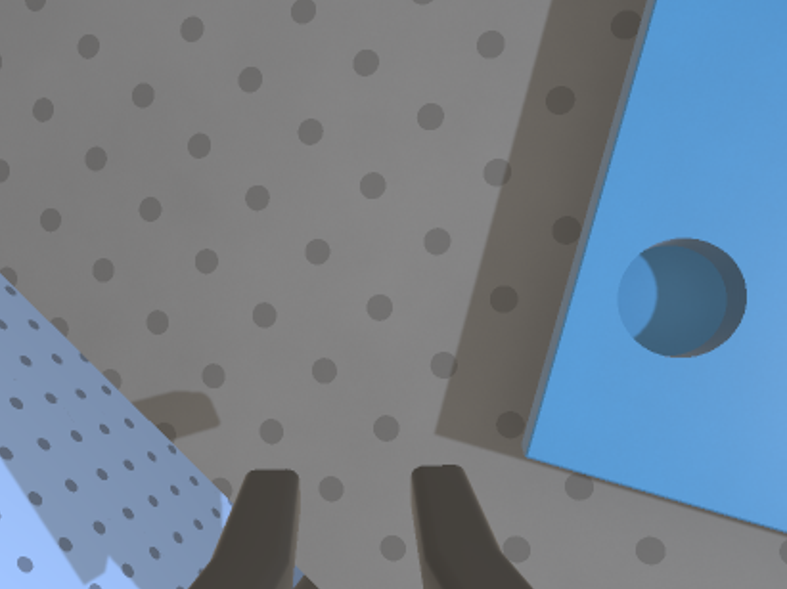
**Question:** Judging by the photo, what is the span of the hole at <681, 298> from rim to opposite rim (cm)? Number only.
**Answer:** 3

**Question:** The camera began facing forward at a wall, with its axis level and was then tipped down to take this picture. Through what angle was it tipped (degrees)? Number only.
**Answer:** 81

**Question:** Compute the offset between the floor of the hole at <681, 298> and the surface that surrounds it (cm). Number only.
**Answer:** 1

